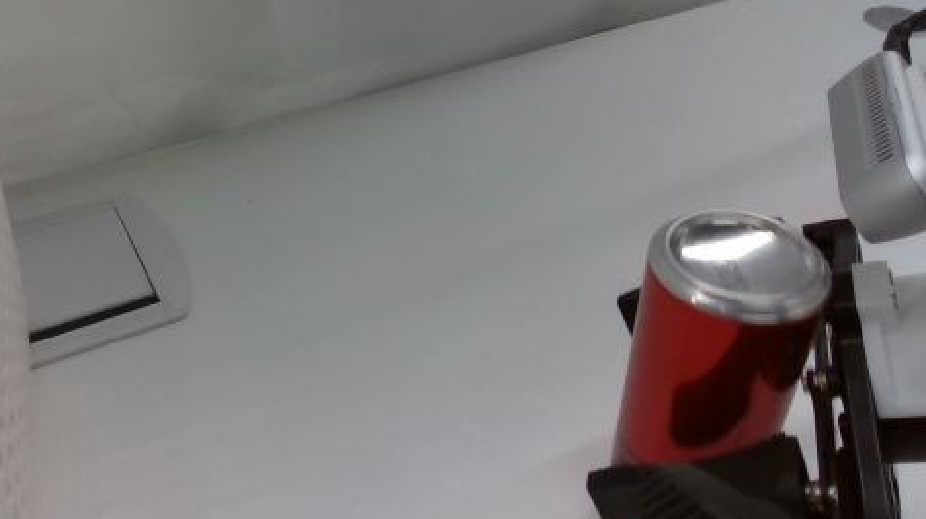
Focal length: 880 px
Q: What is the true length of the can, not its size in pixels? A rough figure will do. Write numbers in words.
A: eight centimetres
